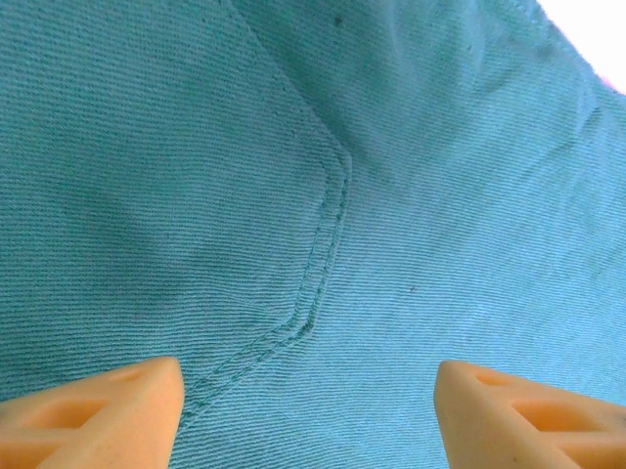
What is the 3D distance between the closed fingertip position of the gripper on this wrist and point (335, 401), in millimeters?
72

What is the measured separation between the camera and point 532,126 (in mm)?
168

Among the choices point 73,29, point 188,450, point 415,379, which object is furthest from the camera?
point 415,379

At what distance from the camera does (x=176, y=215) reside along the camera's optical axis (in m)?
0.119

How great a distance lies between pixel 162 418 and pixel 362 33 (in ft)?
0.418

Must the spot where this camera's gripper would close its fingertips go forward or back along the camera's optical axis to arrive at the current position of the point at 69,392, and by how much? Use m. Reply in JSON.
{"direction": "back", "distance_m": 0.022}

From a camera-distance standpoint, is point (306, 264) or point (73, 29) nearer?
point (73, 29)

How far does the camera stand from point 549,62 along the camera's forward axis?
0.541 feet

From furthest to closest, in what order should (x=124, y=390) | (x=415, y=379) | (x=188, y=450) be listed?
(x=415, y=379) → (x=188, y=450) → (x=124, y=390)

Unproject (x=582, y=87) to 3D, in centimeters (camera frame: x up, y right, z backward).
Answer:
(6.9, 12.7, -17.5)

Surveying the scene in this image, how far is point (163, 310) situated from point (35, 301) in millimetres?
35

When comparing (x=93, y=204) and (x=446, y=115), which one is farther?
(x=446, y=115)

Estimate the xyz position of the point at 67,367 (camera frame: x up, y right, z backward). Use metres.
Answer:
(-0.039, -0.072, -0.115)

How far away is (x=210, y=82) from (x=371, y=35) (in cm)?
5.8

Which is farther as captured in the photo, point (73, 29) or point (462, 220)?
point (462, 220)

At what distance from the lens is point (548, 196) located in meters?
0.180

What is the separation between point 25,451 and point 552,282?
0.702ft

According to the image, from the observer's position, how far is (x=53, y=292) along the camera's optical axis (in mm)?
109

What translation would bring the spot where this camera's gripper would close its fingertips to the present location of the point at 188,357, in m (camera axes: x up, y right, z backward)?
(-0.006, -0.040, -0.034)

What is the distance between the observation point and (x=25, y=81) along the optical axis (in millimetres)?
99

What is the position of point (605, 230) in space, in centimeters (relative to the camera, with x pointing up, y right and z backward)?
(0.4, 15.8, -20.0)

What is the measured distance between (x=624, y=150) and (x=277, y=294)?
19.3cm

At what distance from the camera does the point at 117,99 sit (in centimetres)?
10.3

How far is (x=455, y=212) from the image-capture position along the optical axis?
16.1 centimetres

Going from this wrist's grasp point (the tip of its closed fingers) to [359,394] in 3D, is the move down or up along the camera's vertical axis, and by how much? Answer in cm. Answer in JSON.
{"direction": "down", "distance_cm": 3.1}

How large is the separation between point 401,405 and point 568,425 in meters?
0.107

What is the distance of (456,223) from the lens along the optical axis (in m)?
0.162
